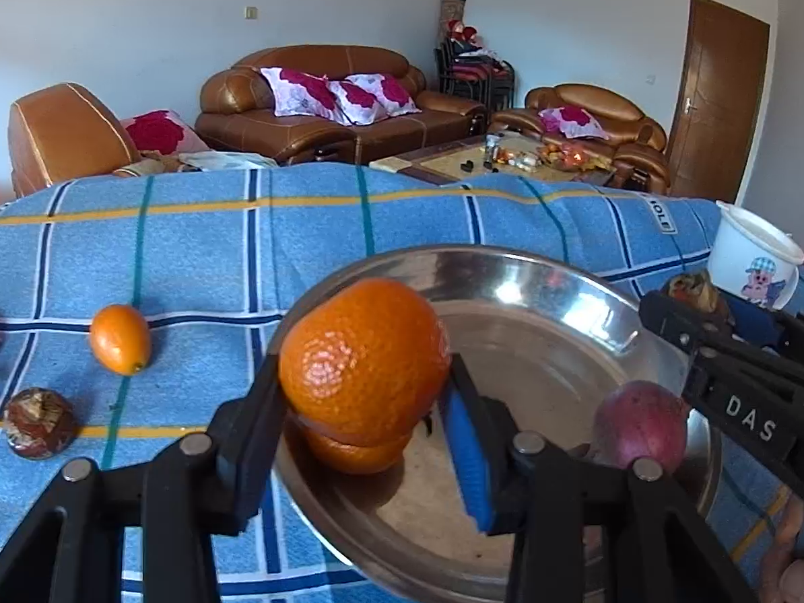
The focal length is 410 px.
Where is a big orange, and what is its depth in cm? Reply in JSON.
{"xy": [364, 365], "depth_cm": 9.1}
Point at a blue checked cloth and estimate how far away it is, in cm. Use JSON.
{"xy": [214, 255], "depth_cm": 25.6}
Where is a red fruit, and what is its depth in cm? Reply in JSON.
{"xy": [641, 419], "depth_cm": 13.4}
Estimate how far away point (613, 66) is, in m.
3.09
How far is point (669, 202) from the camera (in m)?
0.36
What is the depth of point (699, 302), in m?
0.14
